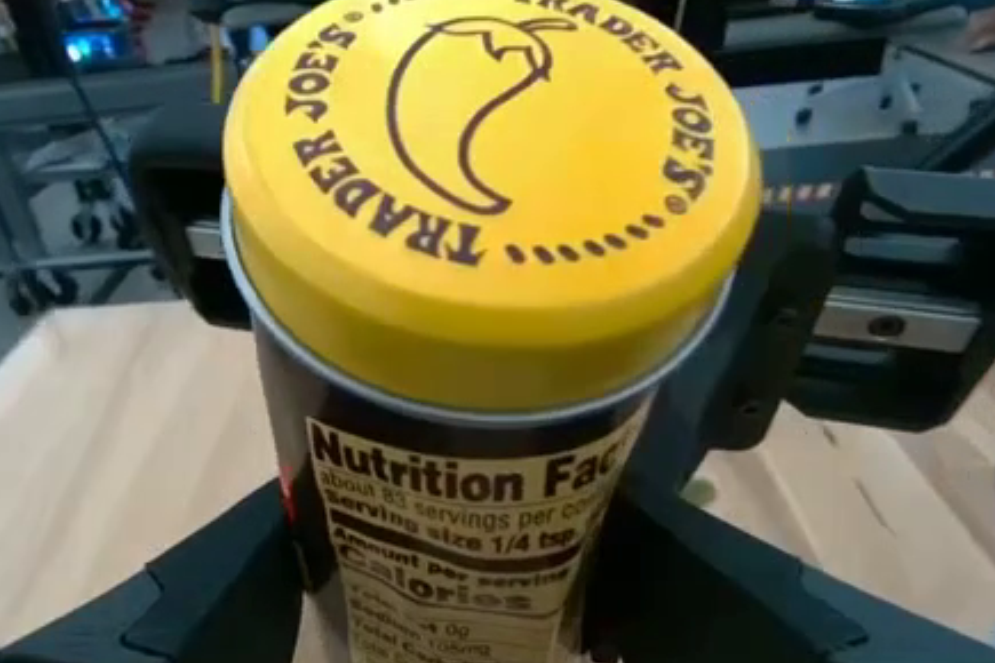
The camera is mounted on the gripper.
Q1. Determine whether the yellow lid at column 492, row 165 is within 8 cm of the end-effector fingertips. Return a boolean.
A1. true

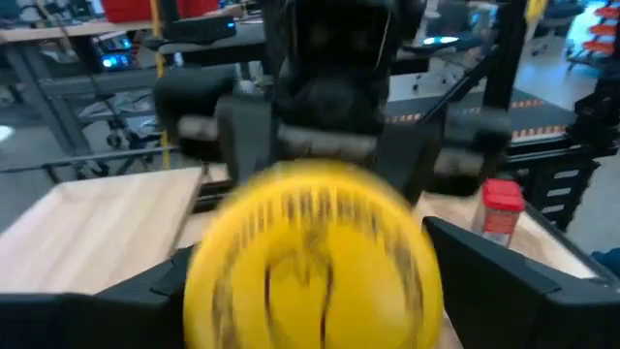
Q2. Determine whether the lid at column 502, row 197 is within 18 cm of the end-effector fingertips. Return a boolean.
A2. false

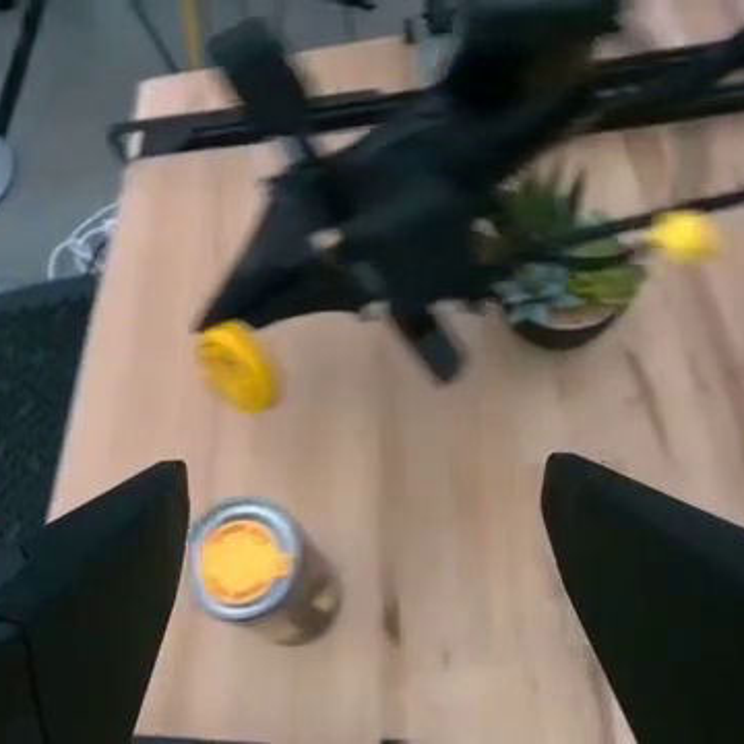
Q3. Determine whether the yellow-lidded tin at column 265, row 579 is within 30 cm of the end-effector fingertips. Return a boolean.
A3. true

